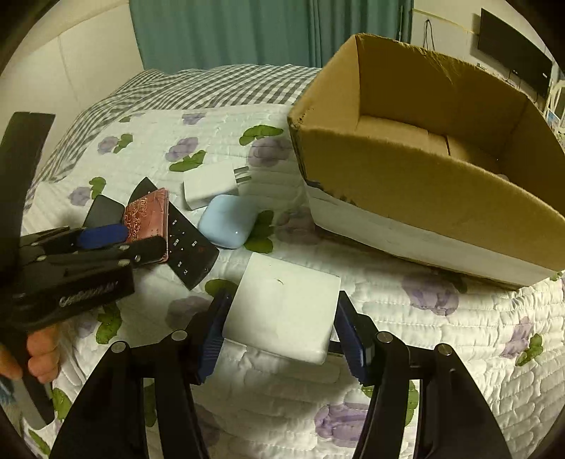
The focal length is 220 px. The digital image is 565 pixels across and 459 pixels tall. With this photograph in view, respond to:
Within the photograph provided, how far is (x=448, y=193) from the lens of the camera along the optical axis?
0.232ft

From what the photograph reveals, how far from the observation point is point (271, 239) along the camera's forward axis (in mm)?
179

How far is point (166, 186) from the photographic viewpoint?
0.719 ft

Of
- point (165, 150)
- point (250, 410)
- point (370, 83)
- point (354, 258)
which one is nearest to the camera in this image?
point (250, 410)

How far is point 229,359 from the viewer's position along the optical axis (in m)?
0.126

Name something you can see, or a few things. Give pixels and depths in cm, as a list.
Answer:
- white square adapter (283,311): 9.7 cm
- cardboard box (406,191): 8.2 cm

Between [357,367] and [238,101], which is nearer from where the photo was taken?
[357,367]

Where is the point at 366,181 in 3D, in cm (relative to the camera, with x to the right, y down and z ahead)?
(3.7, -2.5, 8.9)

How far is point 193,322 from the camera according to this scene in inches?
3.26

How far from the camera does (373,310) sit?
12.8 cm

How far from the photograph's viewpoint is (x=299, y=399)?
0.340ft

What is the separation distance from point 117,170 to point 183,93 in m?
0.202

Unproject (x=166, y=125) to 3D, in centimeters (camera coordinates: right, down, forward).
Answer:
(-18.0, -17.3, 27.1)

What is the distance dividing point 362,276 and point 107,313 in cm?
21.7

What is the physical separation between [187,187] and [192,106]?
0.199m

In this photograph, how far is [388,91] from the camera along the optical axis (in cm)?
18.0

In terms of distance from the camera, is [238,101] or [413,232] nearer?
[413,232]

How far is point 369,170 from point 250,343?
0.091 metres
